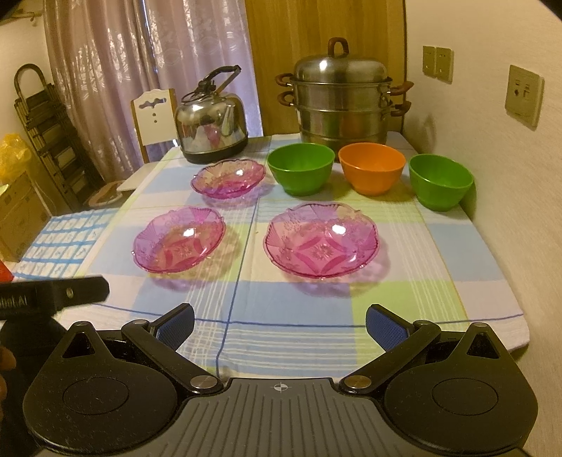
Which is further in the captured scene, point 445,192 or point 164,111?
point 164,111

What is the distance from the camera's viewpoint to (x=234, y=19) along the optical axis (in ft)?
3.776

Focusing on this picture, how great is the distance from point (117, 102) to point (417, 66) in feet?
6.382

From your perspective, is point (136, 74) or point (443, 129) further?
point (136, 74)

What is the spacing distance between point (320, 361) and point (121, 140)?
7.053 feet

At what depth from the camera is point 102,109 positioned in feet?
5.018

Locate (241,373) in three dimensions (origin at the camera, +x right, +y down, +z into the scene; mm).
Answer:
(-46, 159, 290)

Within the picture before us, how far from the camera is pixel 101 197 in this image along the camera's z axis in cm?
179.7

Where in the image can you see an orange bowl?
(371, 168)

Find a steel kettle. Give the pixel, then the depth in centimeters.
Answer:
(211, 121), 67.5 centimeters

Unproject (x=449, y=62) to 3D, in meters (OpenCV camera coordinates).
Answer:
(0.390, -0.413, 0.402)

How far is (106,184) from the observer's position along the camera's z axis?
2024mm

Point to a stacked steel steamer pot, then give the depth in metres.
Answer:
(342, 100), 0.549 metres

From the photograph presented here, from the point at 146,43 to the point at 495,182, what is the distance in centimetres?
196.6

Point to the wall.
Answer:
(520,175)

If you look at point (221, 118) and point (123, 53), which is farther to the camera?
point (123, 53)

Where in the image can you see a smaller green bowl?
[441, 182]

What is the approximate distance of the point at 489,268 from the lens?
1.134ft

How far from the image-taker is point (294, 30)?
0.616m

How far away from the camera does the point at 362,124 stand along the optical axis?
23.09 inches

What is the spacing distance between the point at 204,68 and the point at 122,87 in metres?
0.661

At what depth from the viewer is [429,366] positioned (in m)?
0.057
